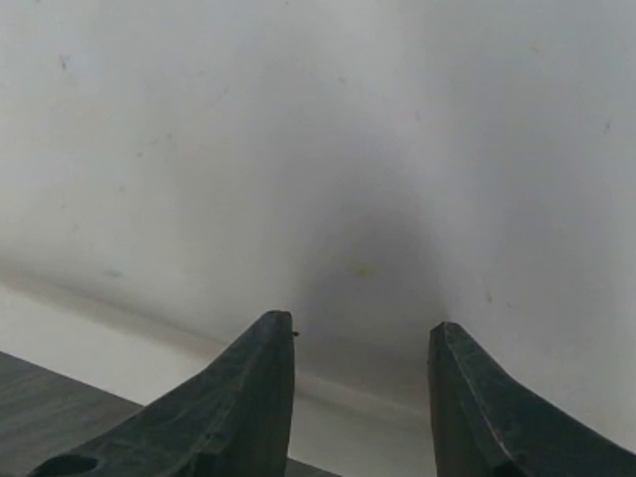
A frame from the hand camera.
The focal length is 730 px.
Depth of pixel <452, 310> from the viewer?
14.7 centimetres
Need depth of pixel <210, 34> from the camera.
15.5 centimetres
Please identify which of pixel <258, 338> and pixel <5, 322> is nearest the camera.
pixel <258, 338>
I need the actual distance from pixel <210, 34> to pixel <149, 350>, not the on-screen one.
6.8 centimetres
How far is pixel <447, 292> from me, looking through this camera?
14.7 centimetres
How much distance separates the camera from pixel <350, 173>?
14.9 centimetres
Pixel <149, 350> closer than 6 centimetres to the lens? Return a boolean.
false
